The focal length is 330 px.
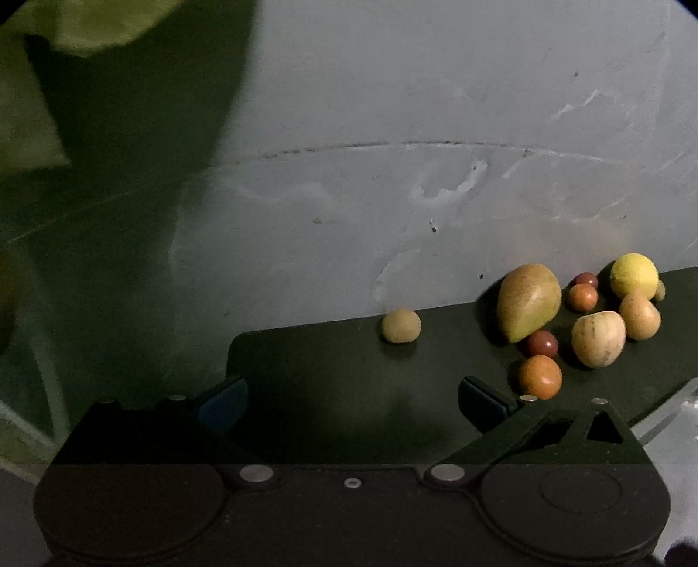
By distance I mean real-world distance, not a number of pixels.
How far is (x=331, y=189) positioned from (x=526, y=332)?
16.2 centimetres

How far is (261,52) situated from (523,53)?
16.2 centimetres

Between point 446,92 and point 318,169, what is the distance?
0.096 meters

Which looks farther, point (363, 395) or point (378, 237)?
point (378, 237)

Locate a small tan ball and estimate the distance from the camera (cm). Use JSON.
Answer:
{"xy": [402, 326], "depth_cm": 20.4}

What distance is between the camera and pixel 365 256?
0.245 m

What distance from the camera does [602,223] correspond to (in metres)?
0.224

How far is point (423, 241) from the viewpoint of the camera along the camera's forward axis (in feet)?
0.777

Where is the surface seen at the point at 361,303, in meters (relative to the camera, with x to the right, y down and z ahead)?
(0.004, 0.000, 0.272)

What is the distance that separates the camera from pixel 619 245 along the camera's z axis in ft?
0.786

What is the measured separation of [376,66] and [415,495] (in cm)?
20.2

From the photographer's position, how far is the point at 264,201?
0.211 meters

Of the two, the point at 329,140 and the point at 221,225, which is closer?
the point at 329,140

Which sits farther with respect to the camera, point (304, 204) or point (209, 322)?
point (209, 322)

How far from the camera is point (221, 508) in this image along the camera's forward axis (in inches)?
1.83

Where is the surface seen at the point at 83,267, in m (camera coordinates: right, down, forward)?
(-0.254, -0.034, 0.224)

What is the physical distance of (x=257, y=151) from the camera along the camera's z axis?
0.186 m

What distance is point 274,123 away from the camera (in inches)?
6.89
